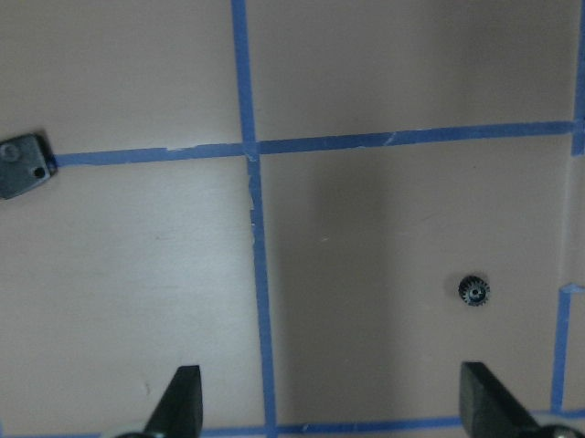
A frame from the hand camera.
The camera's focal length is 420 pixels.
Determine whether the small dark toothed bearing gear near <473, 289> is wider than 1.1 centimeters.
Yes.
